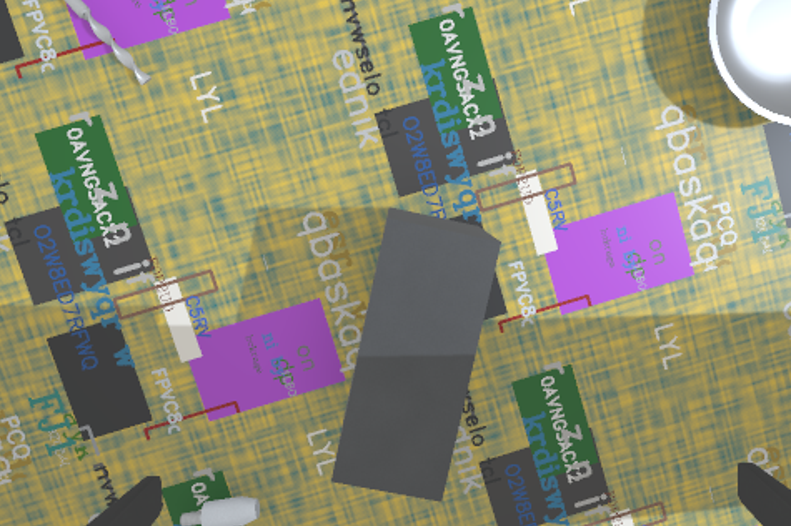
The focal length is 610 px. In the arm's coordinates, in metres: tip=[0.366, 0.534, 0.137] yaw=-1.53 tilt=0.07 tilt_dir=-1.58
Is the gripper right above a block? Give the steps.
Block: at (415, 355)
Spot straight below the gripper: (421, 334)
Gap right in the image ≈ -0.002 m
Gap up in the image ≈ -0.008 m
Image right, in the arm's axes = (cos(yaw), sin(yaw)) = (cos(-1.53), sin(-1.53)) = (0.041, -0.999)
Image up, in the arm's axes = (-sin(yaw), cos(yaw)) = (0.999, 0.041)
Move = gap right * image right + gap up * image up = -0.002 * (0.041, -0.999) + (-0.008) * (0.999, 0.041) = (-0.008, 0.002) m
Goal = tip + move = (0.366, 0.534) + (-0.008, 0.002) = (0.358, 0.536) m
Distance to move = sqrt((-0.008)^2 + 0.002^2) = 0.008 m
Lined up (within 0.02 m)? 0.008 < 0.02, so yes
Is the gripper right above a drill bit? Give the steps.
Drill bit: at (85, 15)
Spot straight below the gripper: (421, 334)
Gap right in the image ≈ -0.136 m
Gap up in the image ≈ 0.129 m
Image right, in the arm's axes = (cos(yaw), sin(yaw)) = (cos(-1.53), sin(-1.53)) = (0.041, -0.999)
Image up, in the arm's axes = (-sin(yaw), cos(yaw)) = (0.999, 0.041)
Move = gap right * image right + gap up * image up = -0.136 * (0.041, -0.999) + 0.129 * (0.999, 0.041) = (0.123, 0.141) m
Goal = tip + move = (0.366, 0.534) + (0.123, 0.141) = (0.489, 0.675) m
Distance to move = sqrt(0.123^2 + 0.141^2) = 0.187 m
Lined up (within 0.02 m)? 0.187 >= 0.02, so no
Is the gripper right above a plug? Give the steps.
Plug: at (223, 513)
Spot straight below the gripper: (421, 334)
Gap right in the image ≈ -0.090 m
Gap up in the image ≈ -0.091 m
Image right, in the arm's axes = (cos(yaw), sin(yaw)) = (cos(-1.53), sin(-1.53)) = (0.041, -0.999)
Image up, in the arm's axes = (-sin(yaw), cos(yaw)) = (0.999, 0.041)
Move = gap right * image right + gap up * image up = -0.090 * (0.041, -0.999) + (-0.091) * (0.999, 0.041) = (-0.095, 0.086) m
Goal = tip + move = (0.366, 0.534) + (-0.095, 0.086) = (0.271, 0.620) m
Distance to move = sqrt((-0.095)^2 + 0.086^2) = 0.128 m
Lined up (within 0.02 m)? 0.128 >= 0.02, so no
